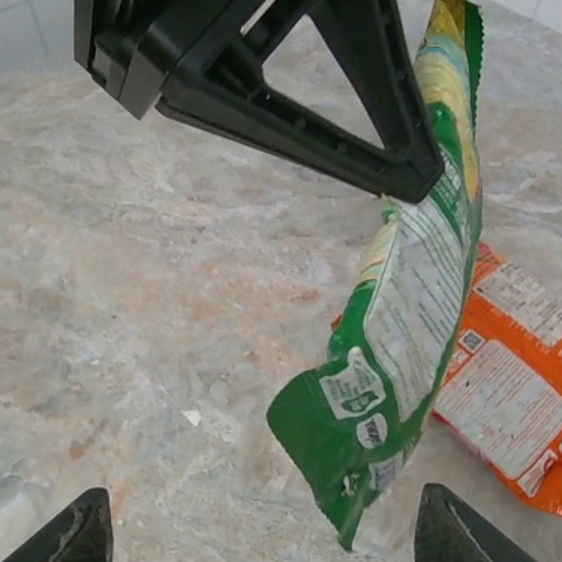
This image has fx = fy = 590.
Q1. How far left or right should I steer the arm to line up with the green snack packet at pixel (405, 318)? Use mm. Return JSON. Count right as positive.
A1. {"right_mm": 38}

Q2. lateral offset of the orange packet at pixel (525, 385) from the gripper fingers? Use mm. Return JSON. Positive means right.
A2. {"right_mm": 153}

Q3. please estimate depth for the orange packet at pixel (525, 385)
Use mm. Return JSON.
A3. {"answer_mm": 339}

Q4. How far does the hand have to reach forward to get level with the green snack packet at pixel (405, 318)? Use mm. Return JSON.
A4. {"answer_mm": 71}

